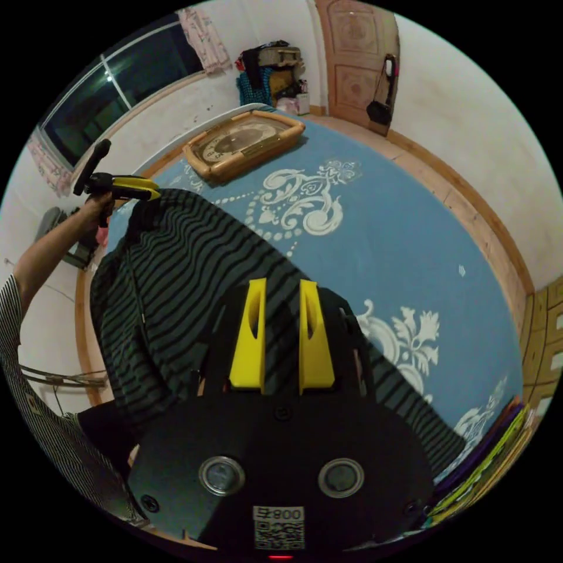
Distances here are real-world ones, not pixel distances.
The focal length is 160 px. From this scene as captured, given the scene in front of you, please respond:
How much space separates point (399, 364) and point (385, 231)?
0.260m

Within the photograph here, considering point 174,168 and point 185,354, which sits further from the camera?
point 174,168

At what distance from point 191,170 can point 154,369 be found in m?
0.655

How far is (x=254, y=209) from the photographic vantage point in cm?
36.3

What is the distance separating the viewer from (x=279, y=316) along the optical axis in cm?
25.9

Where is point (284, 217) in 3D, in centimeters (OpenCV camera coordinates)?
(0.2, -15.1, 34.1)

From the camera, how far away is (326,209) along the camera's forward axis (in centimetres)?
33.1

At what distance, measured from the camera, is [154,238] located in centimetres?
34.0

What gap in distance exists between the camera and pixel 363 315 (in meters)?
0.260

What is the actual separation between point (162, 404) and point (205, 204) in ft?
1.409

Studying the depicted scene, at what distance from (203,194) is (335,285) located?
0.451 metres

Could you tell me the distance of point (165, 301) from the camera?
0.959ft

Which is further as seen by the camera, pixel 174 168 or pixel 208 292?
pixel 174 168

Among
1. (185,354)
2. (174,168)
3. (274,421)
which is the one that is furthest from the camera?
(174,168)

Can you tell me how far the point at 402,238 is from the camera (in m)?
0.284

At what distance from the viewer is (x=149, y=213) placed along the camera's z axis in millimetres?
326

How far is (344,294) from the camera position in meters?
0.275

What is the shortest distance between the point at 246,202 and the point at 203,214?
0.108 m

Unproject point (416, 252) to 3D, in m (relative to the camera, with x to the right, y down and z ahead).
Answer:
(0.276, -0.072, 0.271)

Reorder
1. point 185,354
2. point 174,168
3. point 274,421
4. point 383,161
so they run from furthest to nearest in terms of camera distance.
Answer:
point 174,168 > point 383,161 > point 185,354 > point 274,421

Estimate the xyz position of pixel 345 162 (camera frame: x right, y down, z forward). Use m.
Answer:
(0.174, -0.352, 0.369)

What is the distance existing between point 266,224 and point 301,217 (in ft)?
0.256

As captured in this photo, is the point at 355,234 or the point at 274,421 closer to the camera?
the point at 274,421
